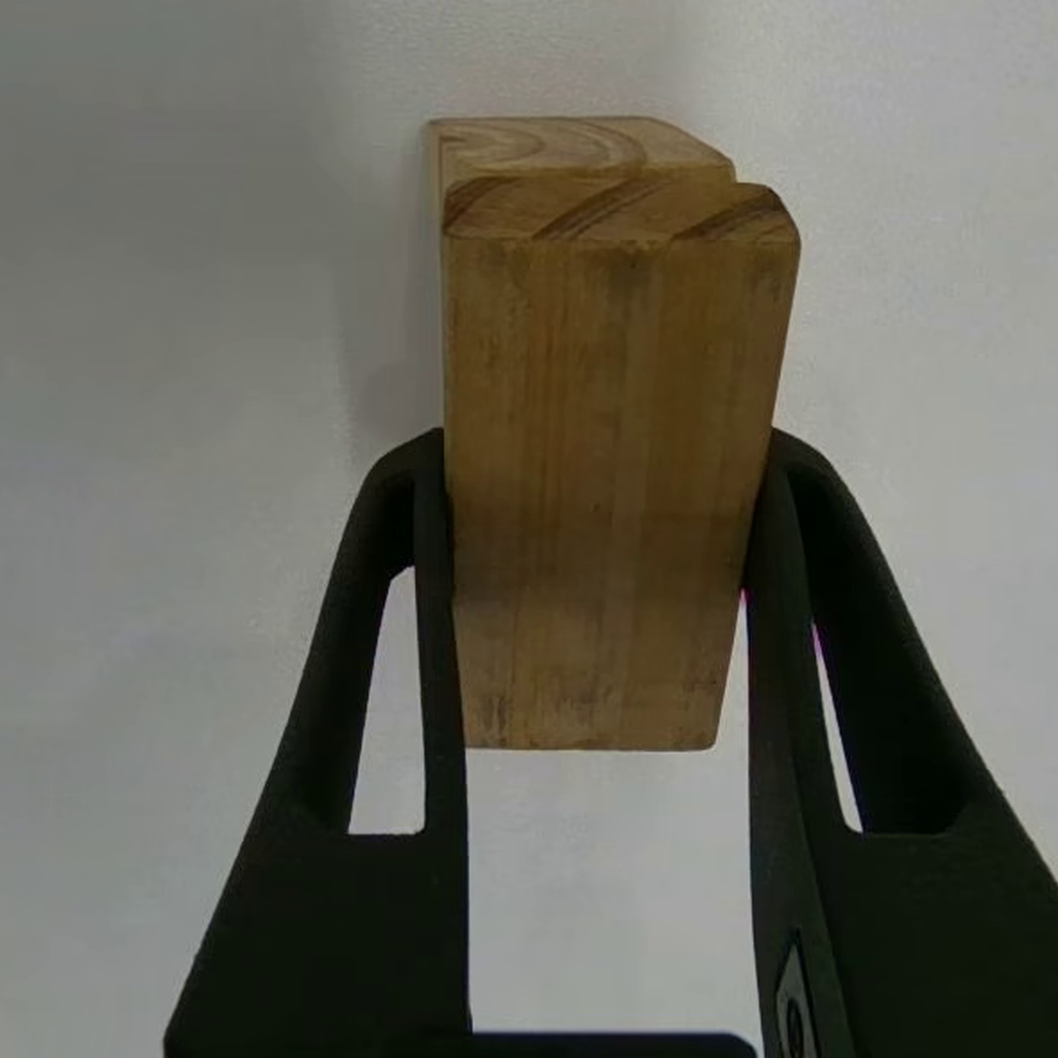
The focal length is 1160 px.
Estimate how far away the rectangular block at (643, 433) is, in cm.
11.8
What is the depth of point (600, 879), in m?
0.230
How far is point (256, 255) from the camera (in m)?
0.168
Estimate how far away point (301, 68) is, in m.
0.159
